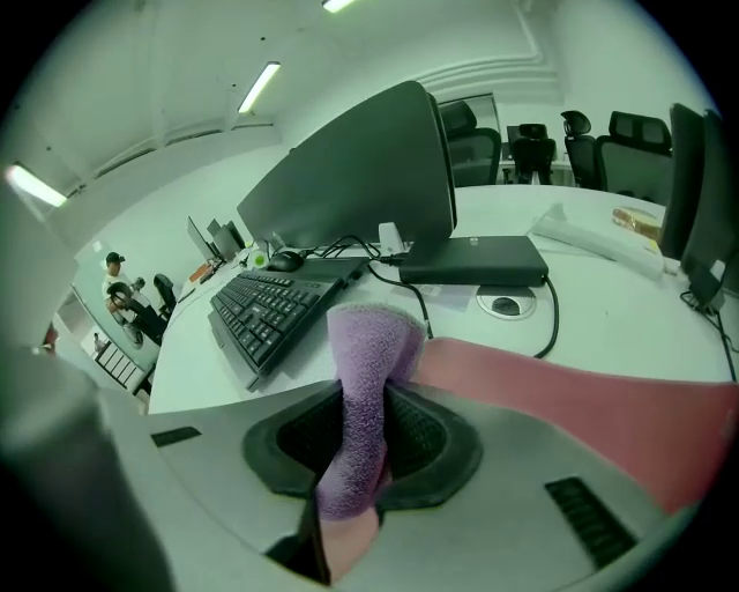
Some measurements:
Operator: Okay, pixel column 326, row 265 versus pixel column 470, row 282: which one's closer to the camera?
1) pixel column 470, row 282
2) pixel column 326, row 265
Robot: 1)
Operator: I'm trying to figure out how much farther back pixel column 490, row 244 is than the purple cloth at column 371, row 337. Any idea?
1) 69 mm
2) 115 mm
Robot: 2)
Operator: What's the 3D distance pixel column 445, row 289 to the purple cloth at column 371, row 337?
1) 76 mm
2) 293 mm
3) 150 mm
Robot: 3)
Operator: please estimate depth for pixel column 241, row 391
1) 122 mm
2) 171 mm
3) 87 mm
4) 62 mm
Robot: 2)
Operator: how much farther is pixel column 445, row 289 compared to pixel column 498, row 383
1) 103 mm
2) 25 mm
3) 51 mm
Robot: 1)
Operator: Camera-to-pixel column 348, row 185 range?
1) 132 mm
2) 61 mm
3) 288 mm
4) 28 mm
Robot: 3)
